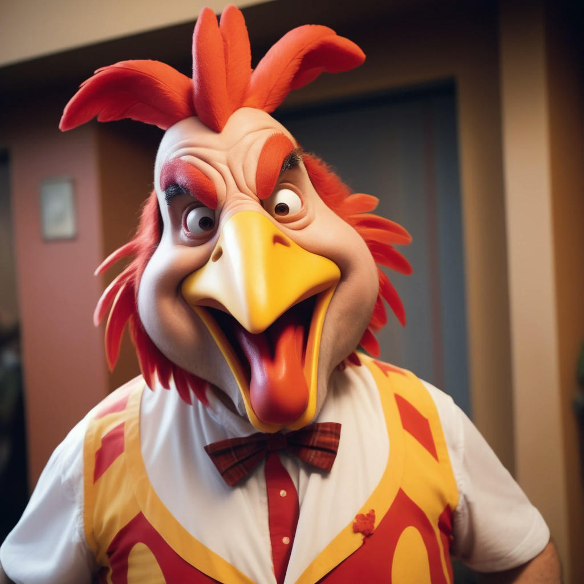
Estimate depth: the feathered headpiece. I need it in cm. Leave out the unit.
81.4
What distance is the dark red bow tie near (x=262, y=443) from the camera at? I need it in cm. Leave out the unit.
84.7
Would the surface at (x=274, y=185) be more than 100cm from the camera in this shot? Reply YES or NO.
NO
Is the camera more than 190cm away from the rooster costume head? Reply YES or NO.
NO
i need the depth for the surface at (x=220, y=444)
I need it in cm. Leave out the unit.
84.2
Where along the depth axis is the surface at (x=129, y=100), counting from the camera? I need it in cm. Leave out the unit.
86.3
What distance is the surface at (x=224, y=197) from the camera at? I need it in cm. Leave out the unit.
80.6
